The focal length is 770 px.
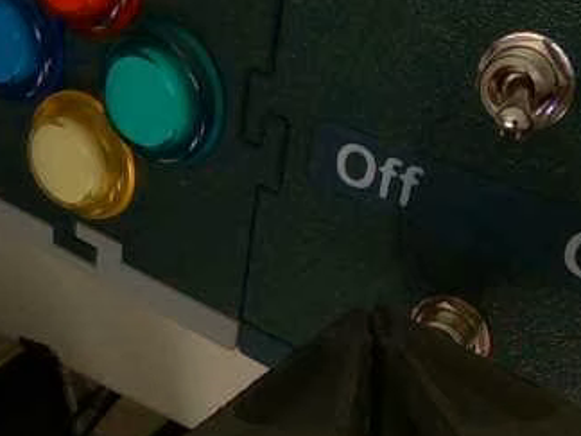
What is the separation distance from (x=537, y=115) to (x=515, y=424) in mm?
62

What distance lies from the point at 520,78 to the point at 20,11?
0.12 meters

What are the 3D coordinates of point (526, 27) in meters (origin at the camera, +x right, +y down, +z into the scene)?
(0.041, -0.033, 0.128)

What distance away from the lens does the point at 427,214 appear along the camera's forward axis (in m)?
0.15

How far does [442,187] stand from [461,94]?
0.02m

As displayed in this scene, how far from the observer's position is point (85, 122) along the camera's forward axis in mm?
190

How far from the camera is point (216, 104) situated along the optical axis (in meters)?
0.17

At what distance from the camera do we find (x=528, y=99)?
0.425ft

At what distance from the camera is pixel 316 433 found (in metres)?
0.09

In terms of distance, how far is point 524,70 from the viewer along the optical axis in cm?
12.9

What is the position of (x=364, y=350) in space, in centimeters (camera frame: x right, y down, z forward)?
(1.2, 2.0, 11.8)

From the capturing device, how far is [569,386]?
14.8 cm

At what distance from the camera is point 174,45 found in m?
0.17

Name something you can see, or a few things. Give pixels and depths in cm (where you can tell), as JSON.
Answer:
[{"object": "twin toggle", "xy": [520, 88], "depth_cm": 13.0}, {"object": "switch", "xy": [454, 322]}]
